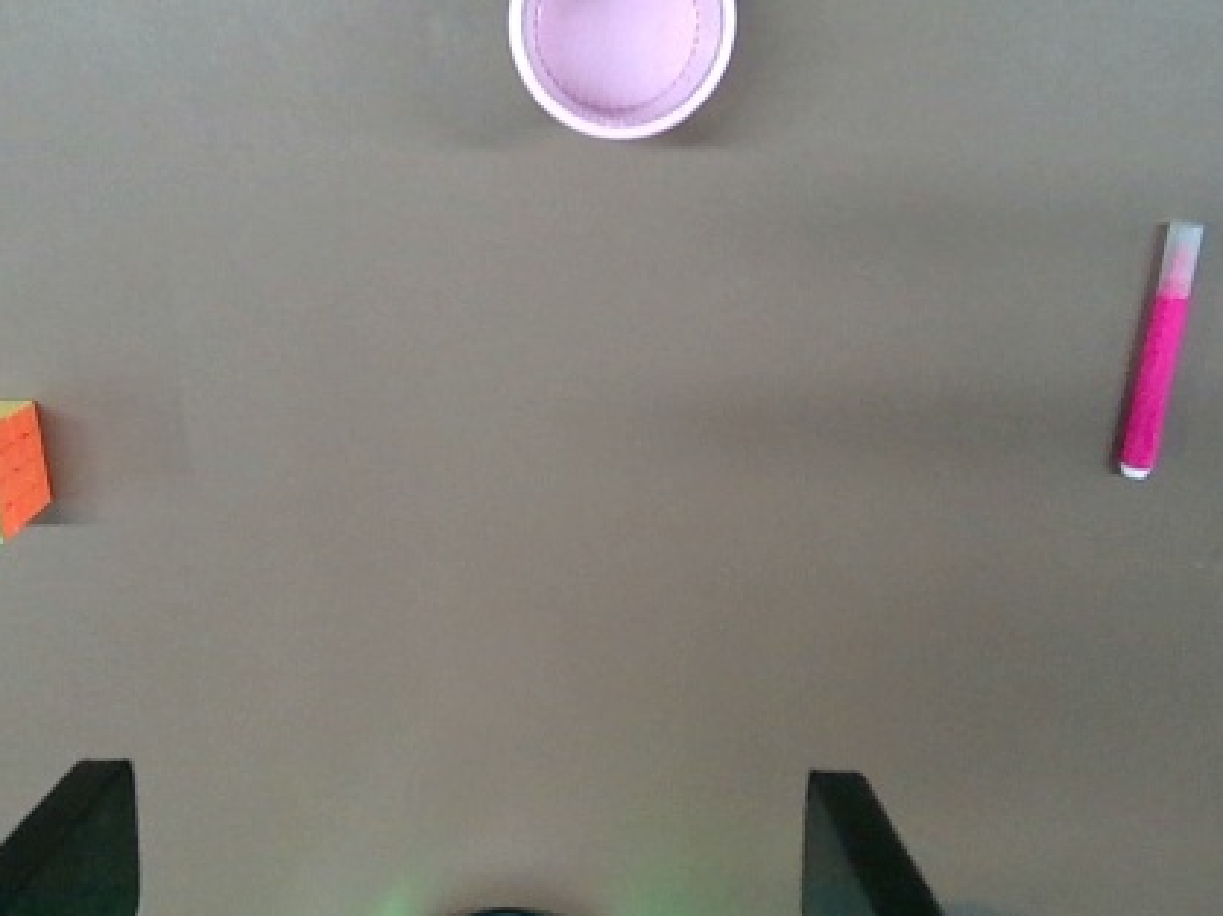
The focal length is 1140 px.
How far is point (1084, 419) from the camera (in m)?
0.588
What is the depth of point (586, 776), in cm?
66.3
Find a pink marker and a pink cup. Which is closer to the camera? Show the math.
Pink marker: pixel (1154, 352), depth ≈ 57.0 cm
Pink cup: pixel (525, 24), depth ≈ 46.3 cm
Compare the depths: 46.3 < 57.0
Answer: pink cup
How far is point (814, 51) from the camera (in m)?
0.538
